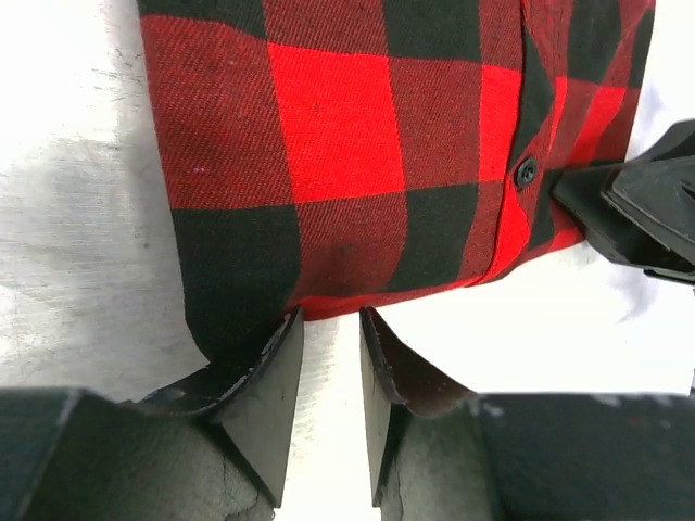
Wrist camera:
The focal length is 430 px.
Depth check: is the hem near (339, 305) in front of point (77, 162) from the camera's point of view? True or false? false
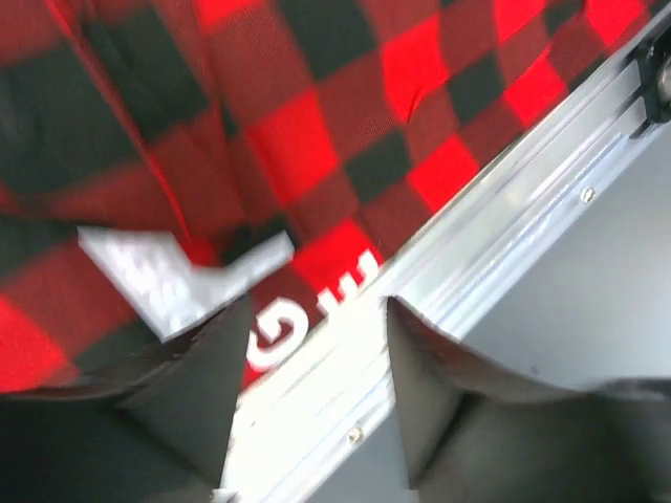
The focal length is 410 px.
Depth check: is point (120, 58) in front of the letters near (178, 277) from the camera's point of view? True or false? true
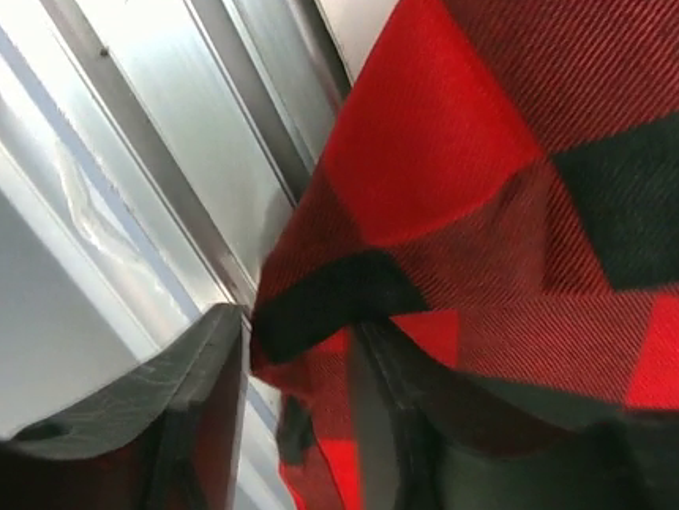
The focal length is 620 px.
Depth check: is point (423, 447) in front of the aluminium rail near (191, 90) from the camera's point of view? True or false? true
